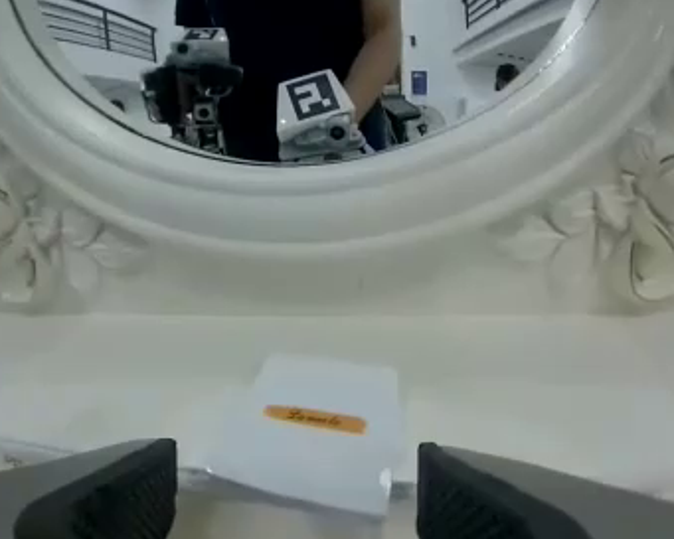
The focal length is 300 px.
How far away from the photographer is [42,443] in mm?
92

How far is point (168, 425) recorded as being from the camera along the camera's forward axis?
4.55 inches

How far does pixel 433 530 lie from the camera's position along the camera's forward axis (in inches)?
2.54

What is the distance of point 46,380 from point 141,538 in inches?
6.25

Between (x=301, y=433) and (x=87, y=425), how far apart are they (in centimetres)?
11.1

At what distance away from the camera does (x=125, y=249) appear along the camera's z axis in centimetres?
17.7

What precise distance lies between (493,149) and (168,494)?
0.650 ft

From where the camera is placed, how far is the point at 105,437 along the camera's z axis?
0.340ft

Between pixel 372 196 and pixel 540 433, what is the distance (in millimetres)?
140

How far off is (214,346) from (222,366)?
2.0 cm

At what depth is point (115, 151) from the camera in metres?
0.140

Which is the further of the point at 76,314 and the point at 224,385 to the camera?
the point at 76,314

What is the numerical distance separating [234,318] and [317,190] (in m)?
0.107

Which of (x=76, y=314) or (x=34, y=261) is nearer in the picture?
(x=34, y=261)

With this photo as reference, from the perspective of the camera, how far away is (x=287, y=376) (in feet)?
0.449

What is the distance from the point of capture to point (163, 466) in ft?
0.214

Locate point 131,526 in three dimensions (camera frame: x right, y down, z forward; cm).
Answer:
(-4.9, 6.3, 4.7)

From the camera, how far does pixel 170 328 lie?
0.186 meters

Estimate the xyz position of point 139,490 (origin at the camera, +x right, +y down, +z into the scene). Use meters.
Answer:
(-0.048, 0.055, 0.053)

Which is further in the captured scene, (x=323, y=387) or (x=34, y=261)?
(x=34, y=261)

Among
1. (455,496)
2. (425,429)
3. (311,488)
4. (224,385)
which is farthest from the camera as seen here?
(224,385)

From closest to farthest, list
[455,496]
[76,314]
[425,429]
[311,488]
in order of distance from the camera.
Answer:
[455,496]
[311,488]
[425,429]
[76,314]

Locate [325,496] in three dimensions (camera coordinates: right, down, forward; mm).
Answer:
(-2, 88, 98)
